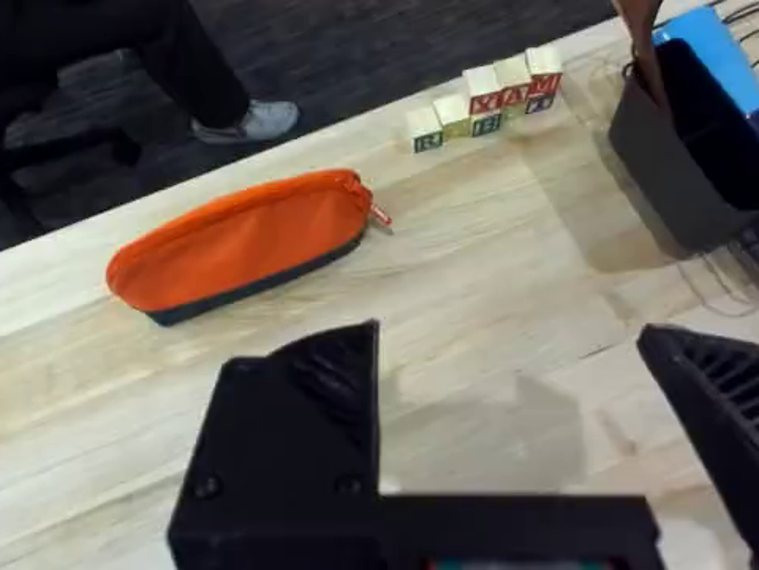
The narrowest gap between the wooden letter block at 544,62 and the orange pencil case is 0.191 meters.
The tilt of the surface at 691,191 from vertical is 6°.
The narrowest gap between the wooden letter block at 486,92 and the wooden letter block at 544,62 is 0.029 meters.
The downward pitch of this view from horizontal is 71°.
